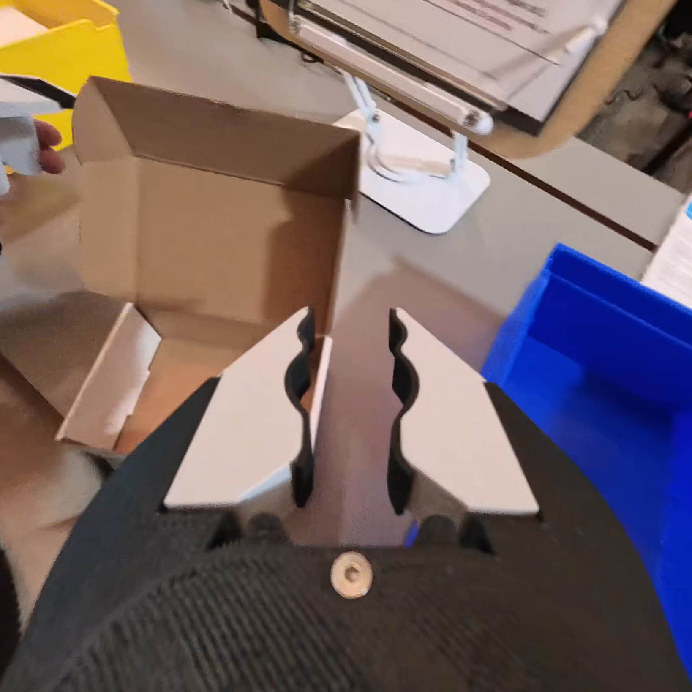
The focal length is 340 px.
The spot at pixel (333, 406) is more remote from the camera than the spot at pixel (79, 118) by 9.9 centimetres.
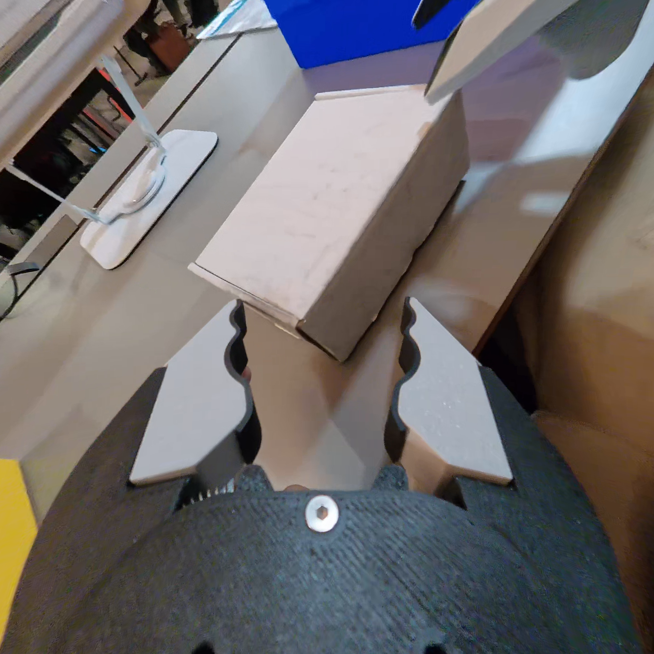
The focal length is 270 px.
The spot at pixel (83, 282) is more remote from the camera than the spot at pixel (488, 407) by 28.5 centimetres.
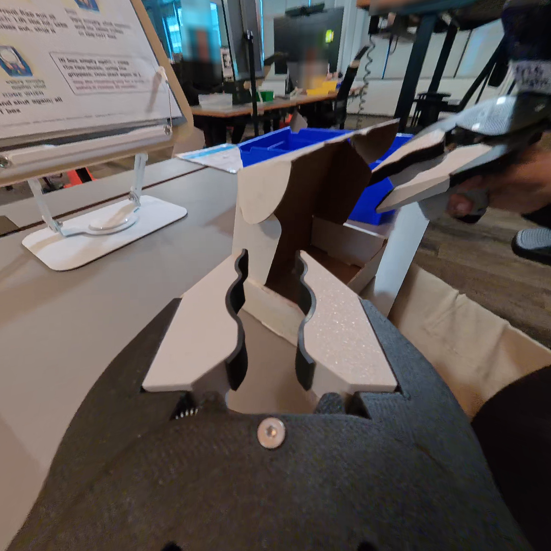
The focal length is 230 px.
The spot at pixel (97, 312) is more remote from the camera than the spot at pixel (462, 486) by 21.6 centimetres.
